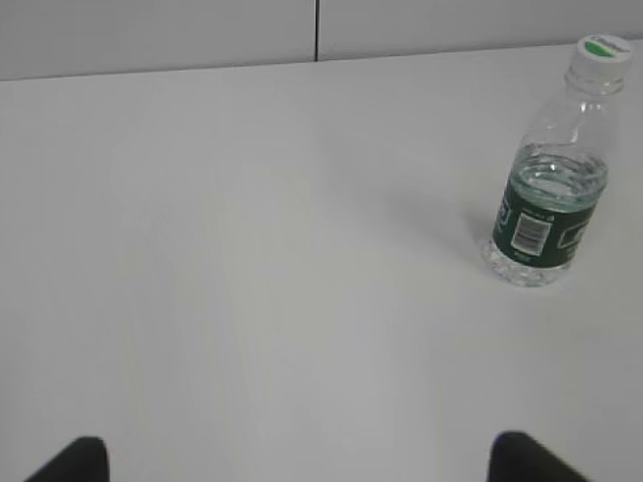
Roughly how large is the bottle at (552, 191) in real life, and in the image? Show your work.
Real size ≈ 17.3 cm
Edge pixels: (519, 284), (608, 35)
Apparent size = √((608 - 519)² + (284 - 35)²) = 264 px
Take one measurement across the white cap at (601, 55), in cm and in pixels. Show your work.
Real size ≈ 2.7 cm
Edge pixels: (597, 80), (606, 35)
Apparent size = √((606 - 597)² + (80 - 35)²) = 46 px
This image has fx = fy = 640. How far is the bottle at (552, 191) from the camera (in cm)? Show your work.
Distance from the camera = focal length × real size / apparent size = 640 × 17.3 / 264 = 41.9 cm
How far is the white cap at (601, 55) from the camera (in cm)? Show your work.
Distance from the camera = focal length × real size / apparent size = 640 × 2.7 / 46 = 37.6 cm
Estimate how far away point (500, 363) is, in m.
0.43
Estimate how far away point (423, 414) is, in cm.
40.5
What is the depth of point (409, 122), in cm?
62.6
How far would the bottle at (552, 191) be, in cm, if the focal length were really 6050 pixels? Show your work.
Distance from the camera = focal length × real size / apparent size = 6050 × 17.3 / 264 = 396.5 cm
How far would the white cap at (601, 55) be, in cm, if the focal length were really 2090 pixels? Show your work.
Distance from the camera = focal length × real size / apparent size = 2090 × 2.7 / 46 = 122.7 cm
